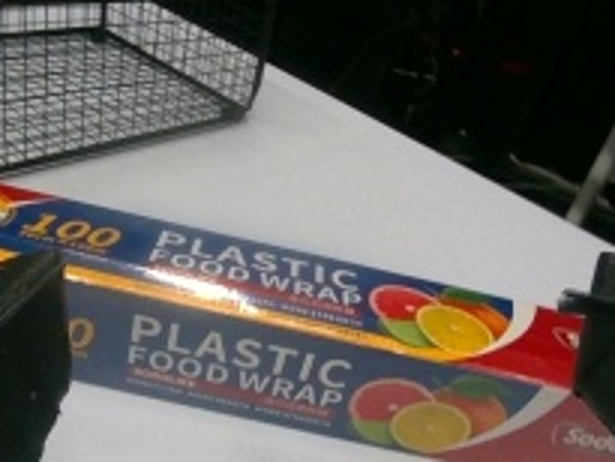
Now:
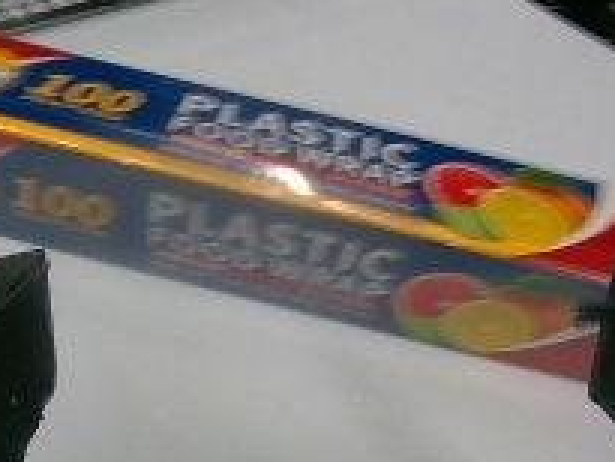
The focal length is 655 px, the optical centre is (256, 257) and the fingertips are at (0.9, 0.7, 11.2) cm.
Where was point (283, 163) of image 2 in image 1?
[249, 287]
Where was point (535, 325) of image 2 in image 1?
[473, 423]
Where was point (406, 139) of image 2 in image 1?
[350, 266]
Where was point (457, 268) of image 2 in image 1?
[402, 373]
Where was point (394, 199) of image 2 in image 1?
[346, 316]
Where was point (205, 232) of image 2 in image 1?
[180, 349]
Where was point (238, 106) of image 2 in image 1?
[203, 240]
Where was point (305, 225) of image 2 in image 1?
[268, 340]
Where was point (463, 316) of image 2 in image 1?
[410, 418]
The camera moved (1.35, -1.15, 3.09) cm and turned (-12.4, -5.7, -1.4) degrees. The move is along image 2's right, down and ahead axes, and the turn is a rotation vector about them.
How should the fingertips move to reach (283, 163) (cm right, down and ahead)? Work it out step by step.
Match in image 1: (249, 287)
Lens distortion: small
With the camera's turn undone = (249, 287) rotated by (12.4, 5.7, 1.4) degrees = (316, 144)
Disparity in x = 316 - 283 = 33 px
Pixels from centre = 316 - 256 = 60 px
Depth = (focal length · move right - pixels from centre · move ahead) / disparity = (655 · 1.35 - 60 · 3.09) / 33 = (884.25 - 185.4) / 33 = 698.85 / 33 = 21.2 cm
Right of the camera = (x - centre x) · depth / focal length = (283 - 256) · 21.2 / 655 = 0.9 cm
Down from the camera = (y - centre y) · depth / focal length = (163 - 257) · 21.2 / 655 = -3.0 cm
Offset = (right, down, depth) - fingertips = (0.9, -3.0, 21.2) - (0.9, 0.7, 11.2) = (0.0, -3.7, 10.0) cm
Between the fingers? no
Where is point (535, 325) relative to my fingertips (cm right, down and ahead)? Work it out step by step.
Match in image 1: (473, 423)
Lens distortion: small
With the camera's turn undone = (473, 423) rotated by (12.4, 5.7, 1.4) degrees = (537, 287)
Disparity in y = 287 - 325 = -38 px
Pixels from centre = 287 - 257 = 30 px
Depth = (focal length · move down - pixels from centre · move ahead) / disparity = (655 · (-1.15) - 30 · 3.09) / (-38) = (-753.25 - 92.7) / (-38) = -845.95 / (-38) = 22.3 cm
Right of the camera = (x - centre x) · depth / focal length = (535 - 256) · 22.3 / 655 = 9.5 cm
Down from the camera = (y - centre y) · depth / focal length = (325 - 257) · 22.3 / 655 = 2.3 cm
Offset = (right, down, depth) - fingertips = (9.5, 2.3, 22.3) - (0.9, 0.7, 11.2) = (8.6, 1.6, 11.1) cm
Between the fingers? no
